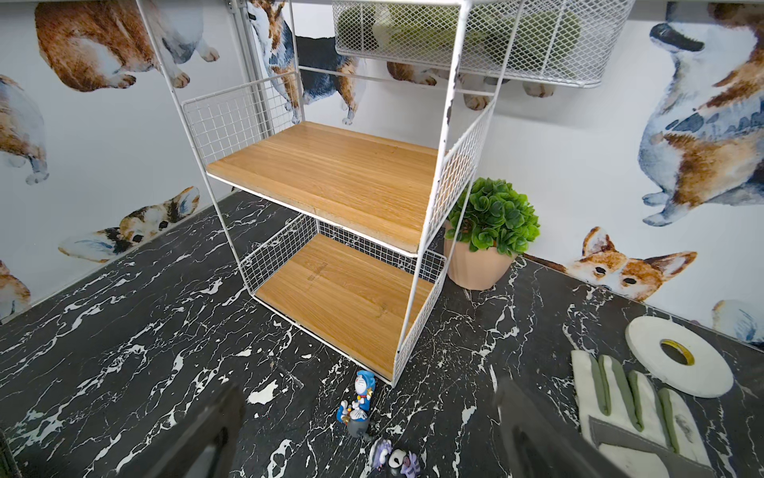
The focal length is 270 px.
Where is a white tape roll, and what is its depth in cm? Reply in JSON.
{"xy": [643, 334], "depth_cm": 44.1}
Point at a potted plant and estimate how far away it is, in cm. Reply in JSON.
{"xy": [499, 223], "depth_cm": 39.3}
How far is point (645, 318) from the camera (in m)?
0.46
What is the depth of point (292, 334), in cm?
45.0
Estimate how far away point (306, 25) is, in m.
0.60
